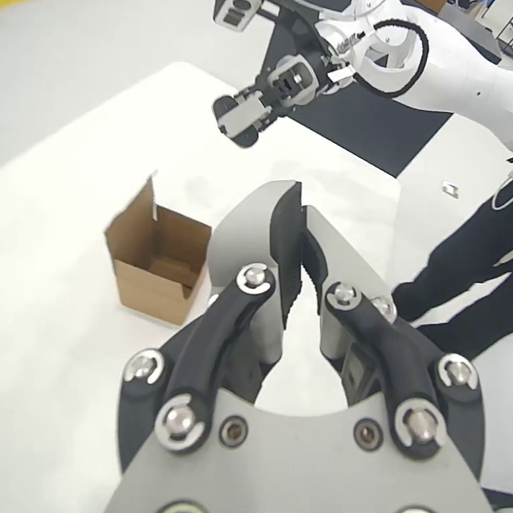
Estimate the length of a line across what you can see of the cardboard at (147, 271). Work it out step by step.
Physical span ~ 13.1 cm
Edge pixels: (122, 303), (191, 219)
Span in pixels = sqrt((191 - 122)**2 + (303 - 219)**2) = 109 px
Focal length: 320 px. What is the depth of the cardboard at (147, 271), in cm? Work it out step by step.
Distance from the camera = focal length * physical span / span in pixels = 320 * 13.1 / 109 = 38.5 cm
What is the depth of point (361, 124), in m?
1.30
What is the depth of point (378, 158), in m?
1.39
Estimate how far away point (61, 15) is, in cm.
169.1
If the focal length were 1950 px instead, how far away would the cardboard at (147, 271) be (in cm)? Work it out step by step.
Distance from the camera = focal length * physical span / span in pixels = 1950 * 13.1 / 109 = 234.4 cm
